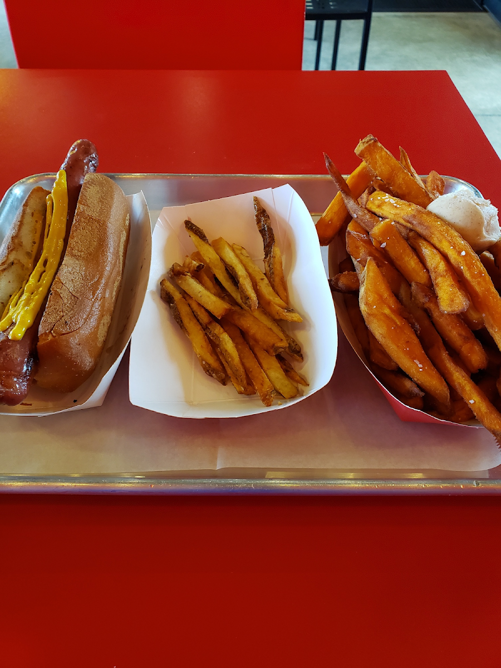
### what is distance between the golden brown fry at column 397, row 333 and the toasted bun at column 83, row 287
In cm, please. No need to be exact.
20 cm

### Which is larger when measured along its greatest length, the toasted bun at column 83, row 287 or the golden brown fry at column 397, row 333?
the toasted bun

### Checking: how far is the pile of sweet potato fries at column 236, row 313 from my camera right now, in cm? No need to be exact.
39 cm

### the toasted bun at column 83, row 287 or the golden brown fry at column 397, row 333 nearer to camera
the golden brown fry

